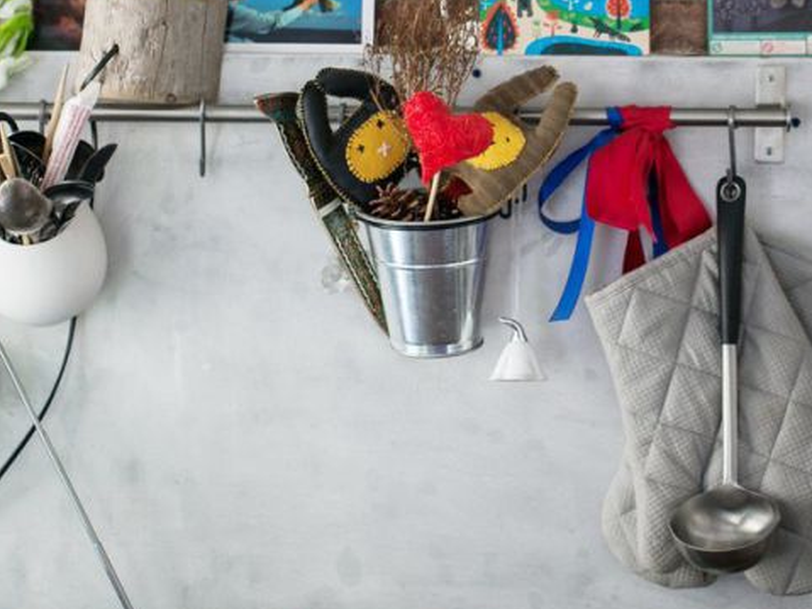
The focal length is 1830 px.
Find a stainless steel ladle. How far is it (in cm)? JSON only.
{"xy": [728, 504], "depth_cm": 140.8}
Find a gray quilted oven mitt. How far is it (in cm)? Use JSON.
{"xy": [770, 411], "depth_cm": 141.6}
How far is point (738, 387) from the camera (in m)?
1.426
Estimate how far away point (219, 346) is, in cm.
149.8
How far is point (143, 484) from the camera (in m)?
1.505
